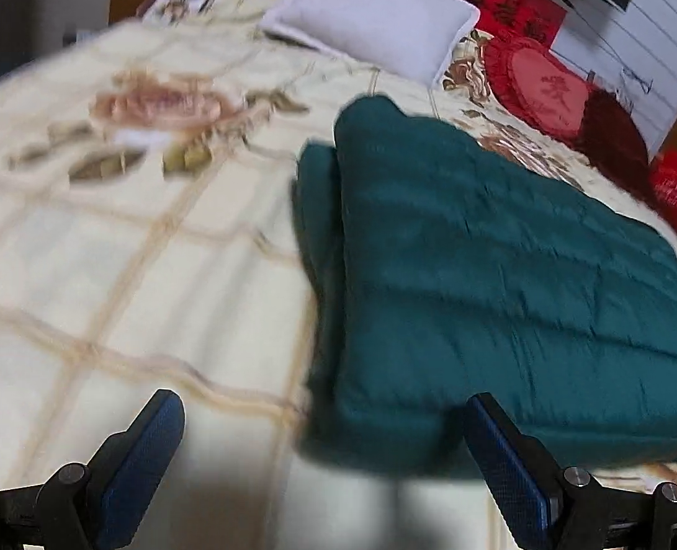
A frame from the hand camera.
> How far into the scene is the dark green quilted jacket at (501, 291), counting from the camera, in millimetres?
The camera is 145 mm from the dark green quilted jacket at (501, 291).
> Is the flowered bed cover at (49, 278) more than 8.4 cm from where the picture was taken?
yes
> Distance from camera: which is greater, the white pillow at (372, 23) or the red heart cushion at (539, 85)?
The red heart cushion is the farther one.
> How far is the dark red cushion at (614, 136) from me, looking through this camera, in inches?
Maybe 40.2 in.
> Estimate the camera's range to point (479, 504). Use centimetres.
Around 14.0 cm.
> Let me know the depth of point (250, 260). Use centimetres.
Estimated at 20.0 cm.
